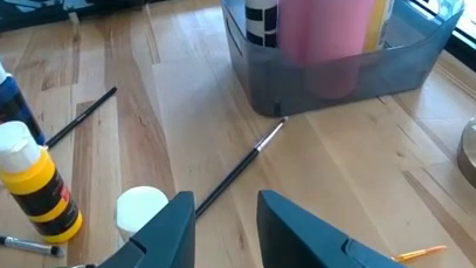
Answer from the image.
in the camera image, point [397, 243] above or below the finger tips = below
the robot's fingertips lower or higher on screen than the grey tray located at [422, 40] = lower
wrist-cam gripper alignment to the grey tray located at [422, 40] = right by 7.2 in / up by 0.9 in
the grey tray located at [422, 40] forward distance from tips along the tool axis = 9.4 in
